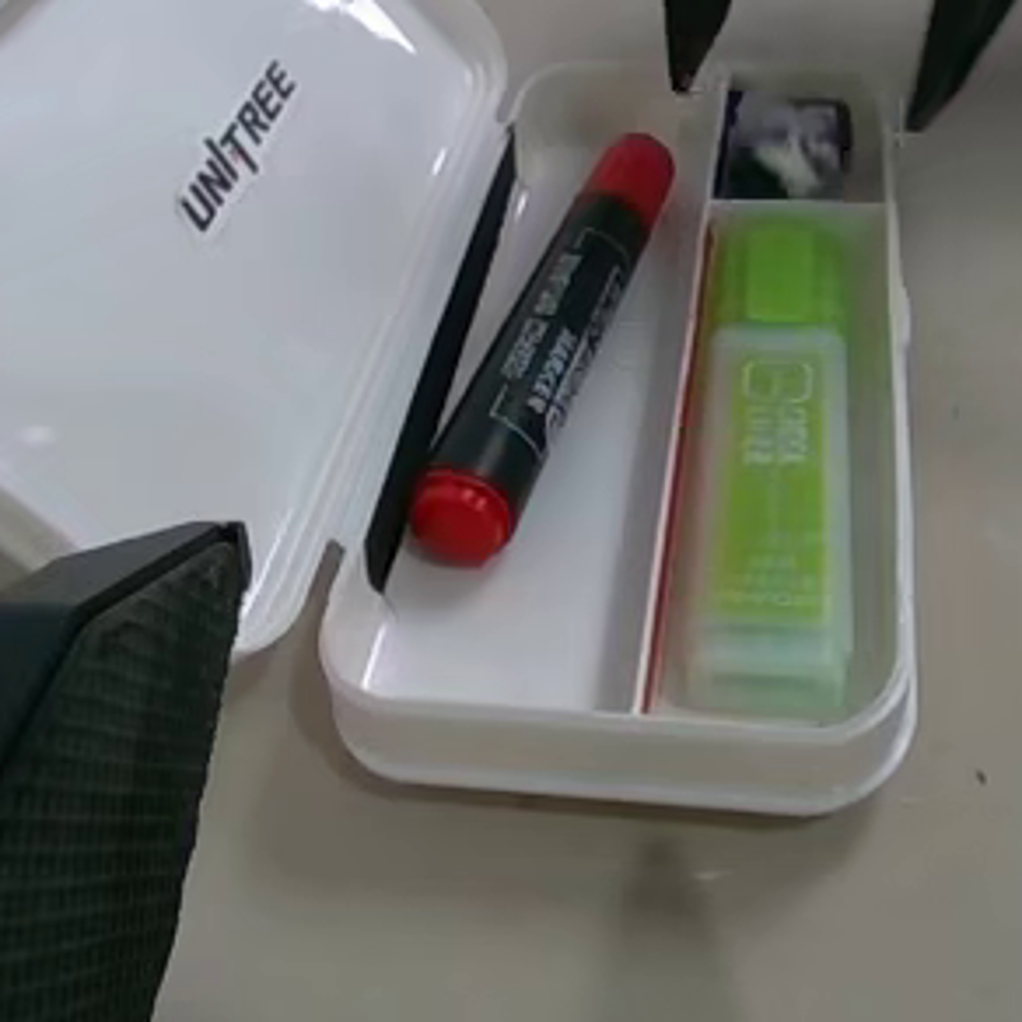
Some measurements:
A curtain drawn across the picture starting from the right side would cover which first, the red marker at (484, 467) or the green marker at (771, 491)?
the green marker
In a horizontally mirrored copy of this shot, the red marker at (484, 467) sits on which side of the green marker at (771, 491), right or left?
right
